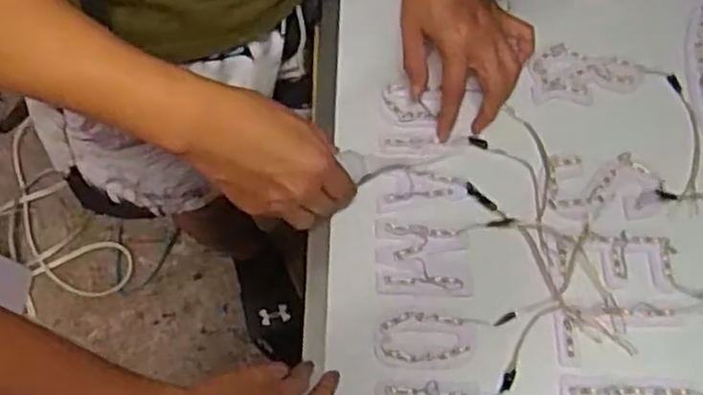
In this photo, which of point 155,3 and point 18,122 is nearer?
point 155,3

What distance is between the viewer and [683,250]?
2.054 feet

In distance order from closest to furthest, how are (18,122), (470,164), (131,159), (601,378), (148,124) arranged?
(148,124), (601,378), (470,164), (131,159), (18,122)

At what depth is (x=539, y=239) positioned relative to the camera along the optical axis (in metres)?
0.627

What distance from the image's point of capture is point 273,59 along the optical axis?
0.717 metres

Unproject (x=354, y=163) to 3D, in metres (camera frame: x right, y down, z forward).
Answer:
(0.003, -0.029, 0.610)

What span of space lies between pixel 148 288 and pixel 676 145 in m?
1.059

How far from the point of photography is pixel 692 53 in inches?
27.90

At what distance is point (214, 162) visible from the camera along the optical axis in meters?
0.508

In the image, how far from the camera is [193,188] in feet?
2.634

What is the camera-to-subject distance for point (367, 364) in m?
0.581

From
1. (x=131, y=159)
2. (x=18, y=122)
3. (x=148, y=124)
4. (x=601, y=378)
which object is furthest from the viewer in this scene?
(x=18, y=122)

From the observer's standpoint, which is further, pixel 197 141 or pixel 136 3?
pixel 136 3

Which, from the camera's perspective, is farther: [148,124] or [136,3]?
[136,3]

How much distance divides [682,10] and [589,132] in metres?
0.180

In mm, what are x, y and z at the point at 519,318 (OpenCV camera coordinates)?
(139, 101, 596)

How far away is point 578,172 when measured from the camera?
65.9 centimetres

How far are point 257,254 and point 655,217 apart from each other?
85.1 centimetres

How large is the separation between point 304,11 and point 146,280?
864 mm

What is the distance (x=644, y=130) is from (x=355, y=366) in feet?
1.140

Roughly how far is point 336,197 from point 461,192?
13.6 centimetres

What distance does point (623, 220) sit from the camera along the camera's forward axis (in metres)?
0.634

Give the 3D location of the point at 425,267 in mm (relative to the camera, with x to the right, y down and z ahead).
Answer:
(64, 61, 618)
